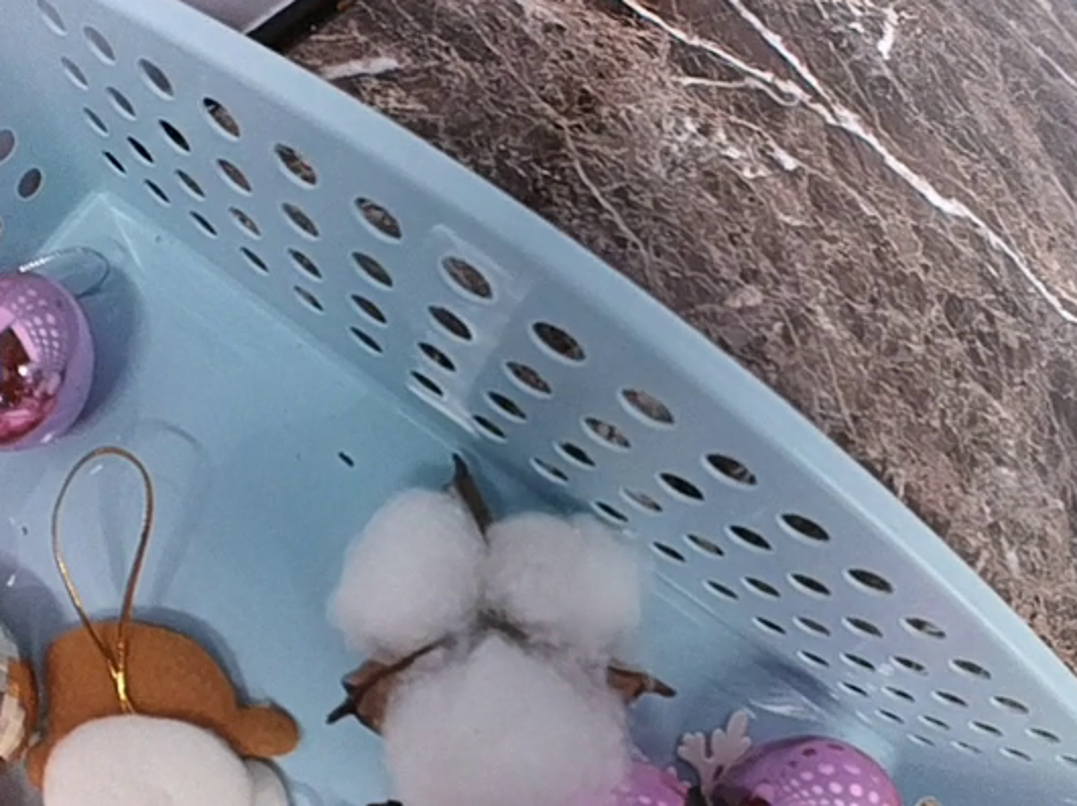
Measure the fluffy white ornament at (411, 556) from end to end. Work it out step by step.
Physical span ≈ 3.1 cm
Edge pixels: (397, 654), (421, 491)
Apparent span = √((421 − 397)² + (654 − 491)²) = 165 px
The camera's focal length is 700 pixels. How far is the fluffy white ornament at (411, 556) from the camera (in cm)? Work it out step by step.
Distance from the camera = focal length × physical span ÷ apparent span = 700 × 3.1 ÷ 165 = 13.2 cm
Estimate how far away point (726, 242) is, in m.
0.183
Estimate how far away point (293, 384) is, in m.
0.148
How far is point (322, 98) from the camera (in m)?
0.075
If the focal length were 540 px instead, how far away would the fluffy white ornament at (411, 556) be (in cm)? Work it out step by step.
Distance from the camera = focal length × physical span ÷ apparent span = 540 × 3.1 ÷ 165 = 10.1 cm
